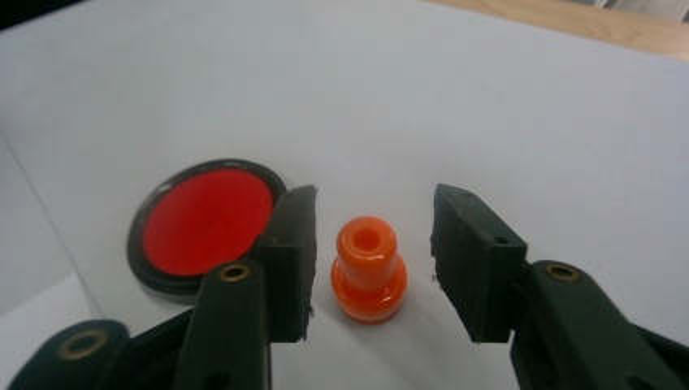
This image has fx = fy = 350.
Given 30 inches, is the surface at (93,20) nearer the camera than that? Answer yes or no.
yes
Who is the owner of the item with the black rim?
The photo does not show this.
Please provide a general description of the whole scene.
Two dark gripper fingers are open on either side of a small, glossy orange object with a rounded top and a wider base. To its left lies a round red disc with a black rim, partly hidden by one of the fingers. Both items rest on a white surface, and a light wood-coloured edge is visible at the upper right.
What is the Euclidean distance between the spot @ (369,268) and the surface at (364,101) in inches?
5.1 inches
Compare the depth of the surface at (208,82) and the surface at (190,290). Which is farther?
the surface at (208,82)
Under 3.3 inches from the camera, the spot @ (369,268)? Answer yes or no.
no
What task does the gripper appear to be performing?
Grasping a small orange object
